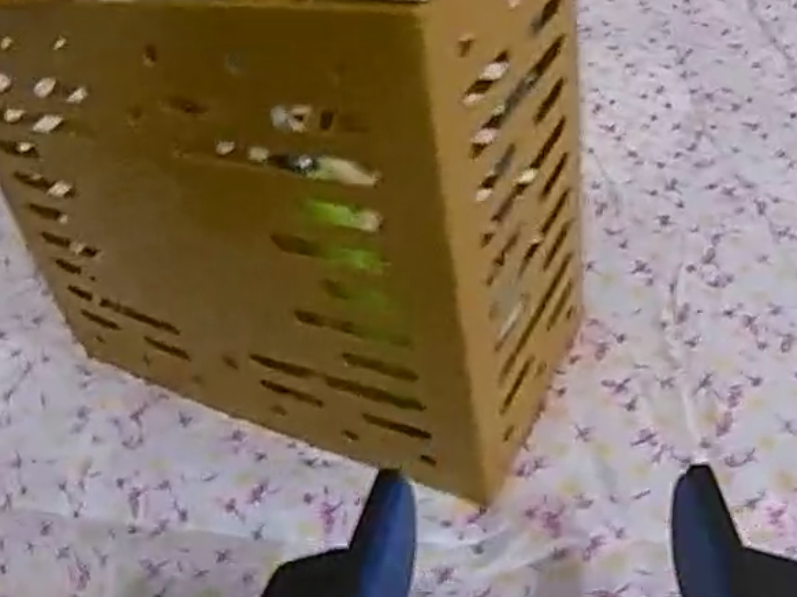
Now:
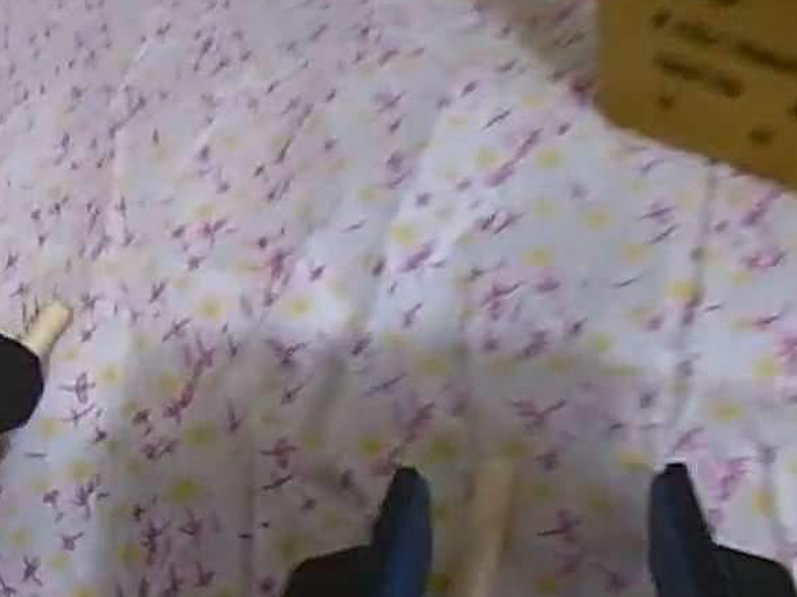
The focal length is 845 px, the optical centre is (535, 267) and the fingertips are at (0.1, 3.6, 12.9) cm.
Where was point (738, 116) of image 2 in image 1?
[129, 345]
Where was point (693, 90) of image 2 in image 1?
[103, 330]
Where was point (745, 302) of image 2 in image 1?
[115, 470]
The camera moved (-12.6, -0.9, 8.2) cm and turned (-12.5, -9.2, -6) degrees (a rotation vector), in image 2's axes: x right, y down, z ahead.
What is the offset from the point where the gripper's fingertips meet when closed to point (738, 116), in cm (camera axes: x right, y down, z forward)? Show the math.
Same point in image 1: (129, 345)
Lens distortion: too large to triangulate
Estimated depth ≈ 16.9 cm
Right of the camera ≈ 4.2 cm
Down from the camera ≈ -3.1 cm
Offset = (right, down, depth) − fingertips = (4.2, -3.1, 16.9) − (0.1, 3.6, 12.9) = (4.1, -6.7, 4.0) cm
Between the fingers? no
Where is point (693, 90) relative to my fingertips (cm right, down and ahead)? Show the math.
Same point in image 1: (103, 330)
Lens distortion: too large to triangulate
Estimated depth ≈ 17.1 cm
Right of the camera ≈ 3.3 cm
Down from the camera ≈ -3.7 cm
Offset = (right, down, depth) − fingertips = (3.3, -3.7, 17.1) − (0.1, 3.6, 12.9) = (3.2, -7.3, 4.2) cm
Between the fingers? no
